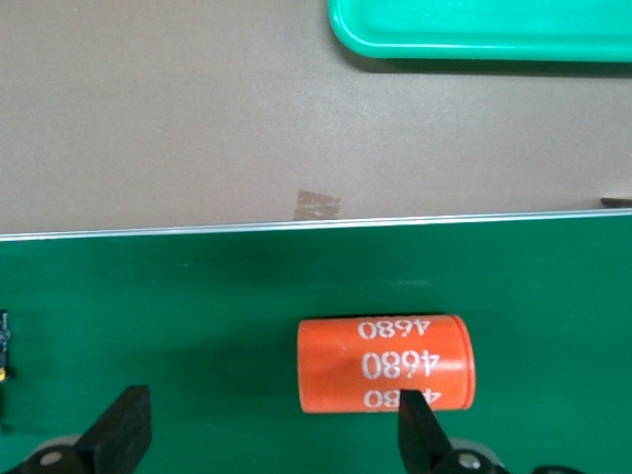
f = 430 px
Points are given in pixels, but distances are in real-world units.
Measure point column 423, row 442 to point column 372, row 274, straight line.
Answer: About 11.4 centimetres, straight-line.
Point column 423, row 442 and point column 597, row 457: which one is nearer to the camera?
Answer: Should be point column 423, row 442.
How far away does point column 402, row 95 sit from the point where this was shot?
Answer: 27.9 centimetres from the camera.
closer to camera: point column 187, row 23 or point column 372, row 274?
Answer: That would be point column 372, row 274.
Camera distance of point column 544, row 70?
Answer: Its depth is about 27.4 centimetres.
